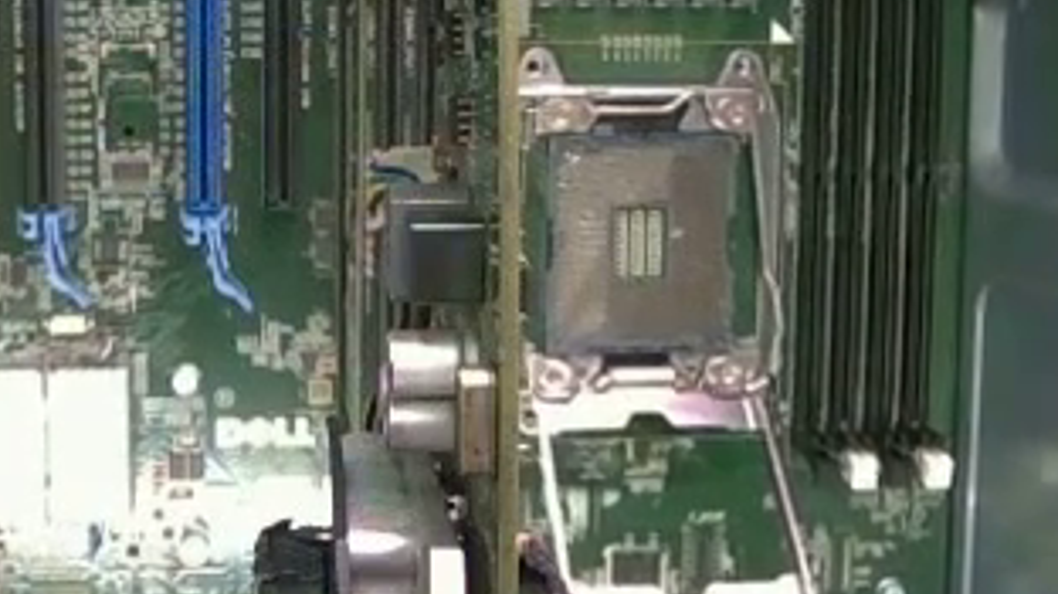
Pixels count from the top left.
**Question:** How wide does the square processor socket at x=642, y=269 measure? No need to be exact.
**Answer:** About 5 cm, judging by the image.

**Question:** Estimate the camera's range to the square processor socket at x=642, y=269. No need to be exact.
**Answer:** It's 36 cm away.

